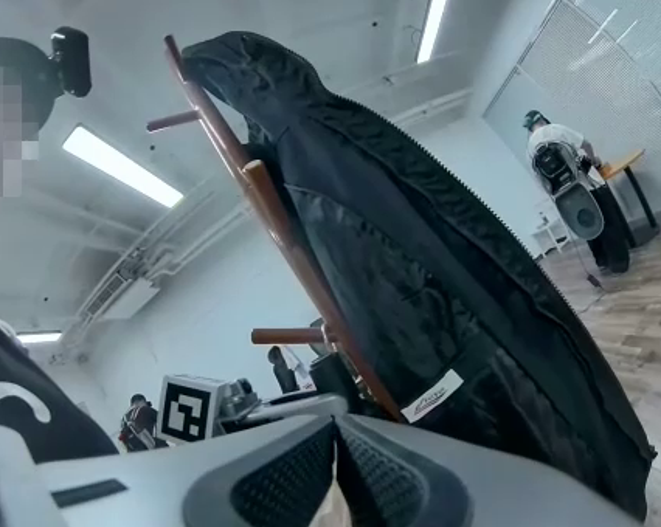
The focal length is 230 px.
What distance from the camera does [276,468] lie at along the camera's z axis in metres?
0.05

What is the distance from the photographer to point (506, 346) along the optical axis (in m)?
0.13

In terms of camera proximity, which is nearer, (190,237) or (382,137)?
(382,137)

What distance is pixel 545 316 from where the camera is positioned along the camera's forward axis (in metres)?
0.13

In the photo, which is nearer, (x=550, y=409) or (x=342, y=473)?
(x=342, y=473)

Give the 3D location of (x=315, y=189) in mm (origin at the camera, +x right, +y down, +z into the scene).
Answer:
(-13, -65, 207)

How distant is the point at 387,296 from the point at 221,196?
3408 mm

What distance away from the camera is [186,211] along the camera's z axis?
9.303ft

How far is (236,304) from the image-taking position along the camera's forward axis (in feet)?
10.12

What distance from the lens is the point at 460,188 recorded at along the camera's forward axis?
168 mm

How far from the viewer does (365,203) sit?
18.3 centimetres

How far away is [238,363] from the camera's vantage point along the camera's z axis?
2882 mm

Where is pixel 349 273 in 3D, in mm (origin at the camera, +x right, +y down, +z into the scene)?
(16, 8, 196)

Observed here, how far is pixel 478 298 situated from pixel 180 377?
0.868ft

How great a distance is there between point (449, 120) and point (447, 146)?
571 millimetres

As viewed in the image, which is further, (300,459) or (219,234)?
(219,234)

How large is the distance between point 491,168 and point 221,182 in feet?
12.77
